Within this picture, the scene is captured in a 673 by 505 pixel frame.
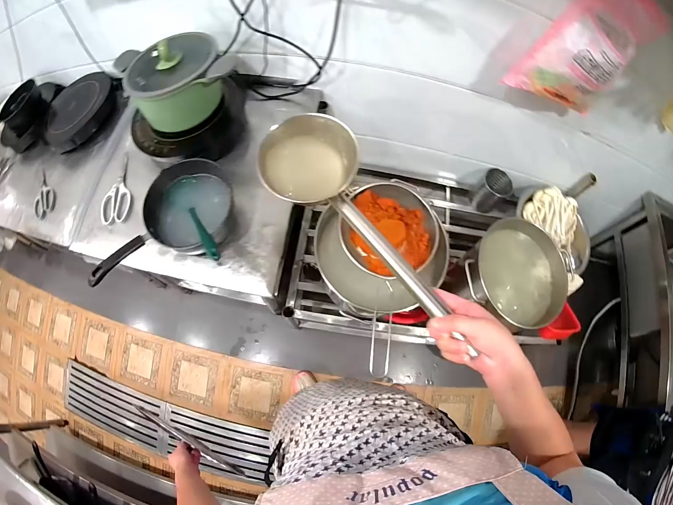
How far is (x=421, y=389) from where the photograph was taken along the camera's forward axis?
135.1 centimetres

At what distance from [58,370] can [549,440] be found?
6.631 ft

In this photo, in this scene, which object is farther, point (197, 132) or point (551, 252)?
point (551, 252)

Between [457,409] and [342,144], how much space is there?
4.477ft

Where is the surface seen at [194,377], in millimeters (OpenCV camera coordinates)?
(-647, 564, 1296)

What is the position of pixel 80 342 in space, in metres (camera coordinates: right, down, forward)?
(-1.340, 0.476, 1.253)

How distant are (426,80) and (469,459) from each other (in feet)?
2.840

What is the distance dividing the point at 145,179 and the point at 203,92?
27.0cm

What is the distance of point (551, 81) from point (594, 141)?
1.680 ft

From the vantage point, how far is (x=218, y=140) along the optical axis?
74.0 centimetres

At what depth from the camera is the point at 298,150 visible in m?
0.496

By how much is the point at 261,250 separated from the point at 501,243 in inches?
25.27

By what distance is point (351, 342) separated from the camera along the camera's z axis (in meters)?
1.414

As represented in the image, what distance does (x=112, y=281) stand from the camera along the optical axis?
137.3 cm

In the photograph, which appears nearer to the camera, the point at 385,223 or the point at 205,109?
the point at 205,109

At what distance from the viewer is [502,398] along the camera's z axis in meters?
0.325

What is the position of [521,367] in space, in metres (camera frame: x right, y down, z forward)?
(0.214, 0.136, 0.316)

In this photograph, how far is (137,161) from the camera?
743mm

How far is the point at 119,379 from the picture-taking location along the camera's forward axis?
123.8 centimetres

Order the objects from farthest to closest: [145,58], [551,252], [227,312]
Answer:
[227,312], [551,252], [145,58]

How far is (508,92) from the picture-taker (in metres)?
0.687

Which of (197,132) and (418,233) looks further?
(418,233)

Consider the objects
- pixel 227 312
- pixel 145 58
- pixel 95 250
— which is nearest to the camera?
pixel 145 58
